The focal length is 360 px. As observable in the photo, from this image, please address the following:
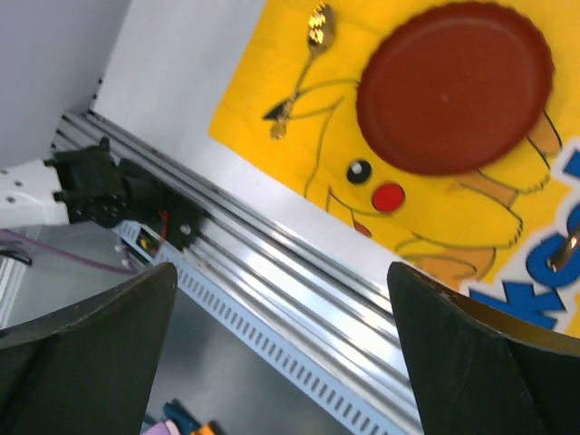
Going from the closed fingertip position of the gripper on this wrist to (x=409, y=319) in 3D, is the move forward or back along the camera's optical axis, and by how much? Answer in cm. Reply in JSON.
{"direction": "back", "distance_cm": 2.4}

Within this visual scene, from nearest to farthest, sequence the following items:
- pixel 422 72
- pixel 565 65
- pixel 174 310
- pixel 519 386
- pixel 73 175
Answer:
1. pixel 519 386
2. pixel 565 65
3. pixel 422 72
4. pixel 73 175
5. pixel 174 310

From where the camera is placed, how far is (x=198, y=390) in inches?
19.08

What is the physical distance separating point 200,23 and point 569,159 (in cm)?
49.7

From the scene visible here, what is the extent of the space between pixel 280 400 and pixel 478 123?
37.5 cm

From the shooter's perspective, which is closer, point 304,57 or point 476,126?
point 476,126

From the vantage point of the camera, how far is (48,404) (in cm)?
7.0

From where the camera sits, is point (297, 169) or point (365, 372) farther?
point (297, 169)

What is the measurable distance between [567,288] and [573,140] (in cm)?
12.8

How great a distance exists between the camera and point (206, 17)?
20.42 inches

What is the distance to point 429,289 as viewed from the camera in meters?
0.111

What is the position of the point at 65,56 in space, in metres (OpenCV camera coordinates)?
(-0.396, -0.290, 0.620)

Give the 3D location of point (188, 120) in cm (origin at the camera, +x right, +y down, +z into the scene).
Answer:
(-15.1, -14.8, 52.4)

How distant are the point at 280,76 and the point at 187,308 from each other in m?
0.340

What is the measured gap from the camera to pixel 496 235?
12.95 inches

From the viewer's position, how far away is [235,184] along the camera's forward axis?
0.478m

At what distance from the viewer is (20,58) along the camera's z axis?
0.573 metres

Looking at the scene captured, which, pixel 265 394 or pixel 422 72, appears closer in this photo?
pixel 422 72

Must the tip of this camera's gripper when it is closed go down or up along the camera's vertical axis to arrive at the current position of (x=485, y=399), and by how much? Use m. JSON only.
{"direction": "down", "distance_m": 0.020}

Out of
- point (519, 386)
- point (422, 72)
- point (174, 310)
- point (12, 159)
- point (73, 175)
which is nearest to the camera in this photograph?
point (519, 386)

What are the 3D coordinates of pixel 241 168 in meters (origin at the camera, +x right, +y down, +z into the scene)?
(-0.064, -0.070, 0.474)

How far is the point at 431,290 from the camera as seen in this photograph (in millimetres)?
111

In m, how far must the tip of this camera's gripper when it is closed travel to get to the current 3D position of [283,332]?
0.304

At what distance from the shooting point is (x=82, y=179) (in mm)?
410

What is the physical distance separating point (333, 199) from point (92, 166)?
287 mm

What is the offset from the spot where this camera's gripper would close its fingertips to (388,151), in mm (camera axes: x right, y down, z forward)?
(107, -92, 222)

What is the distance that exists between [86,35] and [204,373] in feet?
2.006
